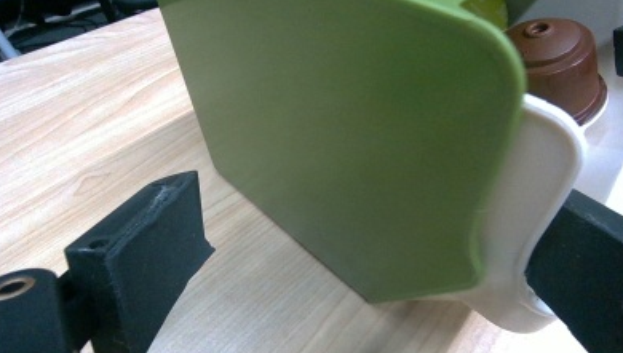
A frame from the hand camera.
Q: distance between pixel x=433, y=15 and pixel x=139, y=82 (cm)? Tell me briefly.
About 27.1 centimetres, straight-line.
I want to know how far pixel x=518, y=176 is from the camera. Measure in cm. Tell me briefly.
About 6.5 centimetres.
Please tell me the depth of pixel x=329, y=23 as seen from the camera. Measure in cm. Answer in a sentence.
I'd say 8.0 centimetres.
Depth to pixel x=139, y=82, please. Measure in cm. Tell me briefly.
About 27.7 centimetres.
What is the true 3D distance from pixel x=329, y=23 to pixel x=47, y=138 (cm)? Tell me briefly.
Roughly 24.0 centimetres.
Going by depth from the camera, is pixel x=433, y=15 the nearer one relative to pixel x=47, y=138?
yes
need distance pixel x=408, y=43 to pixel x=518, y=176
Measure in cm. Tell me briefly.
Close to 3.3 centimetres.
